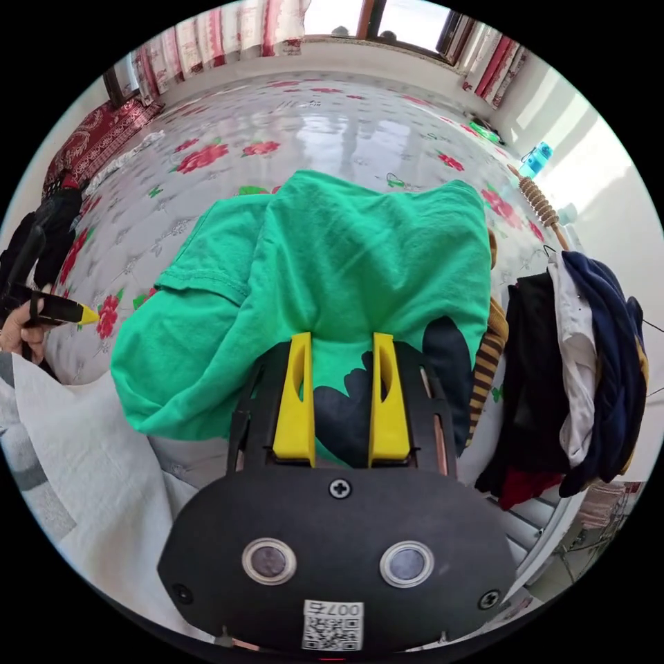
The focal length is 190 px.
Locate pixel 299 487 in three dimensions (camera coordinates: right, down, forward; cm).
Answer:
(-1.0, 4.1, 4.5)

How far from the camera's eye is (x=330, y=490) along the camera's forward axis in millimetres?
44

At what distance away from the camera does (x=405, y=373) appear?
8.7cm

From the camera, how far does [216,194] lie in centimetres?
24.0

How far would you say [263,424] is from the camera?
6.8cm

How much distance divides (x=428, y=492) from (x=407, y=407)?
1.41 inches

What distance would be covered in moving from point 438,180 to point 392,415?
46.7 cm

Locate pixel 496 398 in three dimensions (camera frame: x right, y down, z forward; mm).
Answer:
(228, 80, 207)

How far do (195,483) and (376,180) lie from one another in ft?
1.727

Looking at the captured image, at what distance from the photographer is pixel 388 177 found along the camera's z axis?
0.271 meters

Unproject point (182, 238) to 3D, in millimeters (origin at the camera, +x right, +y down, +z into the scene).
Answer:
(-232, -157, 220)

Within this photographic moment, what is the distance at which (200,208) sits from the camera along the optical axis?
232 millimetres

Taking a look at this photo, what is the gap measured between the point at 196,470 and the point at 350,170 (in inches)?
20.05

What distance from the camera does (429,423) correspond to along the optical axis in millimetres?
65

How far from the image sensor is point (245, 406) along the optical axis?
7.5 cm

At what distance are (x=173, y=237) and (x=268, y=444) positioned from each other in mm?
342

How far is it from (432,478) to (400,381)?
45mm

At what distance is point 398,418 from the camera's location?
0.225ft
